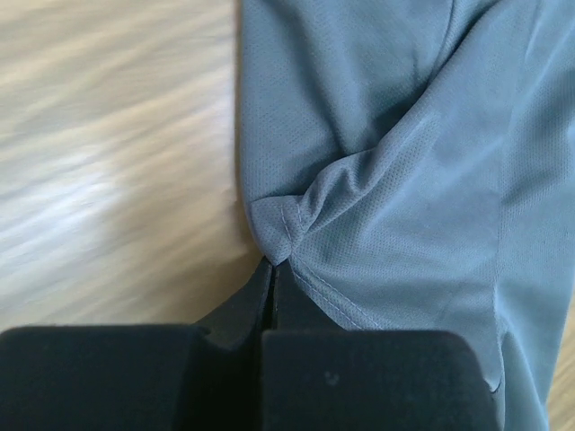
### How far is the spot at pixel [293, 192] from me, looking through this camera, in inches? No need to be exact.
6

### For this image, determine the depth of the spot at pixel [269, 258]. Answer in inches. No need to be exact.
6

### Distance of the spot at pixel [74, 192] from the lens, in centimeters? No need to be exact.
12

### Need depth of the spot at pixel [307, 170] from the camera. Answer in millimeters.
149

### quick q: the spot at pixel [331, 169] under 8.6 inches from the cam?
Yep

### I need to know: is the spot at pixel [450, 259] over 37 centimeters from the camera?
Nope

